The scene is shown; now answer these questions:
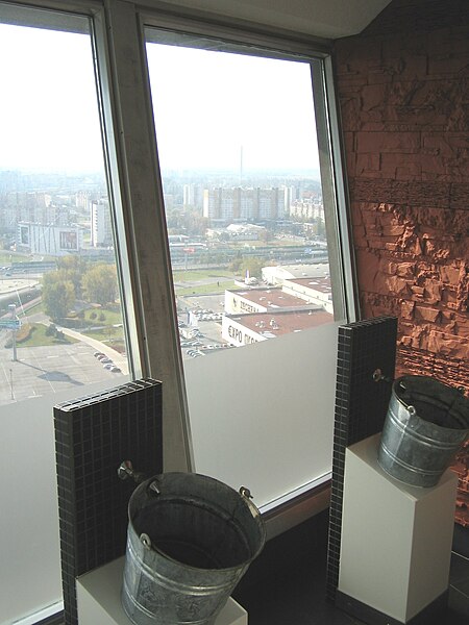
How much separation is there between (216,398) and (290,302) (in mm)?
713

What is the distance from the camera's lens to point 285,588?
3174 millimetres

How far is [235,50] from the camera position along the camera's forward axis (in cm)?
318

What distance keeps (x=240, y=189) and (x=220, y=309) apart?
0.58m

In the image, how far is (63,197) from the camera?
2578mm

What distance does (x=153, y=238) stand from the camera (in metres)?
2.80

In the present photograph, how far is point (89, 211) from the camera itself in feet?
8.75

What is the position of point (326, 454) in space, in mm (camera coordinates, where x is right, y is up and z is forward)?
(516, -796, 3875)

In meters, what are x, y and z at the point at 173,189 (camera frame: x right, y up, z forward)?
(-0.26, 0.53, 2.95)

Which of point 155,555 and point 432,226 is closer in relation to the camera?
point 155,555

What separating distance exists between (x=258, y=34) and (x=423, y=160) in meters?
1.05

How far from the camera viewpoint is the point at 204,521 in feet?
6.64

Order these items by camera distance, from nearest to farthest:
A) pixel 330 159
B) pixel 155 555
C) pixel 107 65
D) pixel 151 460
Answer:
pixel 155 555, pixel 151 460, pixel 107 65, pixel 330 159

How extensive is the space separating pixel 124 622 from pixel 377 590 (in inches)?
54.4

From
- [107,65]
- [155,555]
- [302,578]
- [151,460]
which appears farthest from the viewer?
[302,578]

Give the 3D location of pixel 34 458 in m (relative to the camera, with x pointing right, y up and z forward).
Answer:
(-0.71, -0.52, 2.48)

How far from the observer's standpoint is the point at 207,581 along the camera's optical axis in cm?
168

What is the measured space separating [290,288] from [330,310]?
41 centimetres

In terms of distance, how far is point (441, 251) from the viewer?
3.58 m

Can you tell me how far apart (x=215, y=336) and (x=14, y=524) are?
118cm

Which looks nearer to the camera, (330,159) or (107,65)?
(107,65)

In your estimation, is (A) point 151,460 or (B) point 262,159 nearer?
(A) point 151,460

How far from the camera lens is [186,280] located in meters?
3.02
